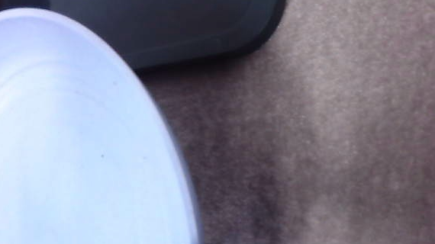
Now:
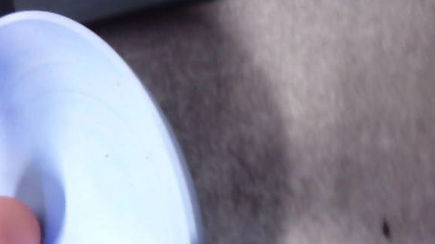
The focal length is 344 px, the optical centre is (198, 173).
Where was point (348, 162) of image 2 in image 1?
[361, 202]
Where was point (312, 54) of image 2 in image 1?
[328, 106]
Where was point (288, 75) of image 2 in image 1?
[306, 124]
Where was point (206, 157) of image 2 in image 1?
[229, 193]
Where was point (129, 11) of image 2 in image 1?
[164, 62]
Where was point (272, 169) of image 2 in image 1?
[291, 206]
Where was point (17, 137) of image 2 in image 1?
hidden
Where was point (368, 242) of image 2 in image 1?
out of view
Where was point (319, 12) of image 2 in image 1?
[335, 72]
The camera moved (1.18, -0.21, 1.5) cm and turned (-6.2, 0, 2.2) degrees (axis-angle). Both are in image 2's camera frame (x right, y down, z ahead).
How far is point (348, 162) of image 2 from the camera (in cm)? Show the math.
Same point in image 1: (361, 202)
Lens distortion: small
Corrected for the turn = (361, 202) rotated by (6.2, 0, -2.2) degrees = (361, 158)
Parallax in x = 361 - 348 = 13 px
Pixels from centre = 361 - 198 = 163 px
Depth = (focal length * move right - pixels from centre * move ahead) / parallax = (344 * 1.18 - 163 * 1.5) / 13 = (405.92 - 244.5) / 13 = 161.42 / 13 = 12.4 cm
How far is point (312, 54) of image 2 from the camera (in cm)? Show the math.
Same point in image 1: (328, 106)
Lens distortion: small
Corrected for the turn = (328, 106) rotated by (6.2, 0, -2.2) degrees = (328, 61)
Parallax in x = 328 - 312 = 16 px
Pixels from centre = 328 - 198 = 130 px
Depth = (focal length * move right - pixels from centre * move ahead) / parallax = (344 * 1.18 - 130 * 1.5) / 16 = (405.92 - 195) / 16 = 210.92 / 16 = 13.2 cm
